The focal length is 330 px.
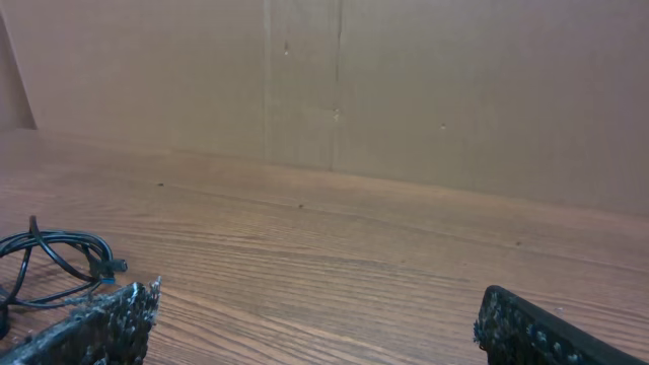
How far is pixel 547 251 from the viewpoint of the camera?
417mm

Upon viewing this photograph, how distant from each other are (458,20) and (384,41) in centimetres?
11.4

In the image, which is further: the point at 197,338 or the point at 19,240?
the point at 19,240

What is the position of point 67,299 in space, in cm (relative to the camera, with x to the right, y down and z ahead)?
(-26.4, 12.4, 33.9)

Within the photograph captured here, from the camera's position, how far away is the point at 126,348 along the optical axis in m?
0.08

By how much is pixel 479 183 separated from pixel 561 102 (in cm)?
16.9

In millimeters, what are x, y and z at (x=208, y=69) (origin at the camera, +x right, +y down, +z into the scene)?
(-227, -222, 655)

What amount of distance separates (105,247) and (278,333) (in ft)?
0.68

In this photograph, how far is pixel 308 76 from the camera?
0.60 meters

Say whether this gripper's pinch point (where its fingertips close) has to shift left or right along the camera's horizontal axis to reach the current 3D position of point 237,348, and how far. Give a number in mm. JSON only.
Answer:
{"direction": "left", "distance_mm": 74}

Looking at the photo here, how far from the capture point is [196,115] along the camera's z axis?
703mm

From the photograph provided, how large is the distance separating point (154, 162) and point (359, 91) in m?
0.44

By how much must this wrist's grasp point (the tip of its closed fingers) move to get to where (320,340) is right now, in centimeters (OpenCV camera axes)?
(-0.1, 11.1, 20.5)

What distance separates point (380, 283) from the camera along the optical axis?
36.6cm

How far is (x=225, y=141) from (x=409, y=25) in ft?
1.38

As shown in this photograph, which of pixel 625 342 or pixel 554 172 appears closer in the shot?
pixel 625 342

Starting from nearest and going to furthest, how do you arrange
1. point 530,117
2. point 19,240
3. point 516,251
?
point 19,240 → point 516,251 → point 530,117

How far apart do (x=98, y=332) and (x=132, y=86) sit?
0.80 m

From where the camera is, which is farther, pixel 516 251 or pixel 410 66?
pixel 410 66

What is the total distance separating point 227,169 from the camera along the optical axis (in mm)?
651

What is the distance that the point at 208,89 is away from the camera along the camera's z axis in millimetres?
671

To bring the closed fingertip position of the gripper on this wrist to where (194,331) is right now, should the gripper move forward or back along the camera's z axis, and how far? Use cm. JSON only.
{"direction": "forward", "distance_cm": 21.1}

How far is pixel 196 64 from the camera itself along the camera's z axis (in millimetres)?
659

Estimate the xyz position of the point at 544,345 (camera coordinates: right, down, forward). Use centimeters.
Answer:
(4.7, 3.5, 6.9)

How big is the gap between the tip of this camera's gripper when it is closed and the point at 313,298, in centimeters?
26.5

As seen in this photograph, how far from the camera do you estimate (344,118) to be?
60.6 centimetres

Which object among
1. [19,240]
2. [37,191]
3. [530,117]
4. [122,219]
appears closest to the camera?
[19,240]
